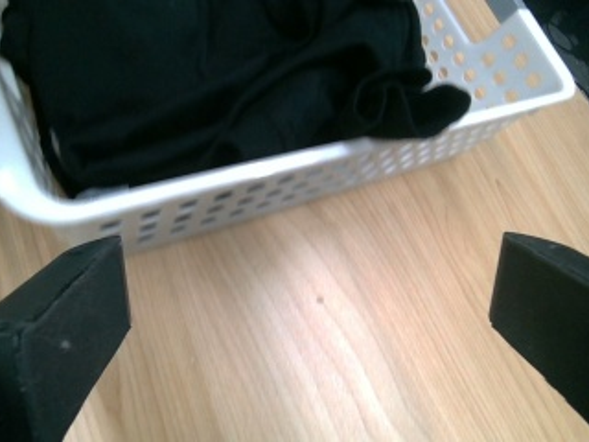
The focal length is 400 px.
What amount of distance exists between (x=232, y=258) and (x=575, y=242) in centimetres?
27.3

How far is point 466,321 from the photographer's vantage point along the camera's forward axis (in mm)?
254

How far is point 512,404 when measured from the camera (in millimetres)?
245

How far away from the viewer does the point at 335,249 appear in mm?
235

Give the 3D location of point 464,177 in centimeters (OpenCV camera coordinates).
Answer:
(12.3, -3.1, 29.8)

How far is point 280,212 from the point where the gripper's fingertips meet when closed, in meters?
0.119

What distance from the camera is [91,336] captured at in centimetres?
6.4

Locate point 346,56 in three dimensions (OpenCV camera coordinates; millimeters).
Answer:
(22, -70, 171)

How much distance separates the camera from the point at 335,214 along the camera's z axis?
24.4 centimetres

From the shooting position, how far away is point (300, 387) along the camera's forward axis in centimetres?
19.9

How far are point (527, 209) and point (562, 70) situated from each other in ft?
0.352

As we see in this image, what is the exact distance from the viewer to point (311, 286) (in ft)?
0.726

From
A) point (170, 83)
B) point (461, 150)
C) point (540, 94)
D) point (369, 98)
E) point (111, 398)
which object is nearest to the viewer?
point (369, 98)

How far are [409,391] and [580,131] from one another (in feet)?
1.013

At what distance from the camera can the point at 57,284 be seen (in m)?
0.059

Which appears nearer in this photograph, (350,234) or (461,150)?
(350,234)

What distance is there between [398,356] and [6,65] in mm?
230

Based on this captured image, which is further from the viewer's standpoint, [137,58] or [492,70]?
[492,70]

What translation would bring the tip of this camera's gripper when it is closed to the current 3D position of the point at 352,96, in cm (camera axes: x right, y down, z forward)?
(1.8, -5.2, 2.9)

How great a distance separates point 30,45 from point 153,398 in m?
0.157

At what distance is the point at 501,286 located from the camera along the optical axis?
0.304 ft

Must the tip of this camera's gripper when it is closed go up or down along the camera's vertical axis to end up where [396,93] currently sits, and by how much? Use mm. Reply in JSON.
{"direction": "up", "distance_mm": 53}

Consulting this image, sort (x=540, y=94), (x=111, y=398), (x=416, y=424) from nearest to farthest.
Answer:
1. (x=111, y=398)
2. (x=416, y=424)
3. (x=540, y=94)

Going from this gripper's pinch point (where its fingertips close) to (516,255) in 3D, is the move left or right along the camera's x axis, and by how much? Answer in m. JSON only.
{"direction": "right", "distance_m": 0.045}

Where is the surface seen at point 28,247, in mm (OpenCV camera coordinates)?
(-122, 12, 175)

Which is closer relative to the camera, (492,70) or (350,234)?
(350,234)

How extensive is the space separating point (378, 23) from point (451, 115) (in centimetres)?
6.1
